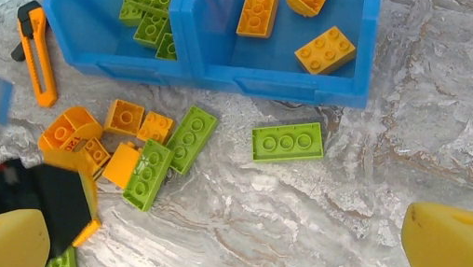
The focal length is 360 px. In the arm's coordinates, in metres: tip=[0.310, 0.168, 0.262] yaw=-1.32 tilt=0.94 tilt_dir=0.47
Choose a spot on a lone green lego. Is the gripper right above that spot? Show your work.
Lone green lego: pixel (286, 140)
Going straight down, the gripper lands at: (311, 253)
Gap right in the image ≈ -0.011 m
Gap up in the image ≈ 0.096 m
Image right, in the arm's axes = (cos(yaw), sin(yaw)) = (cos(-1.32), sin(-1.32)) = (0.248, -0.969)
Image up, in the arm's axes = (-sin(yaw), cos(yaw)) = (0.969, 0.248)
Move = gap right × image right + gap up × image up = -0.011 × (0.248, -0.969) + 0.096 × (0.969, 0.248) = (0.090, 0.034) m
Goal = tip + move = (0.310, 0.168) + (0.090, 0.034) = (0.400, 0.202) m
Length of the move = √(0.090² + 0.034²) = 0.096 m
Lined up (within 0.02 m)? 0.096 ≥ 0.02, so no
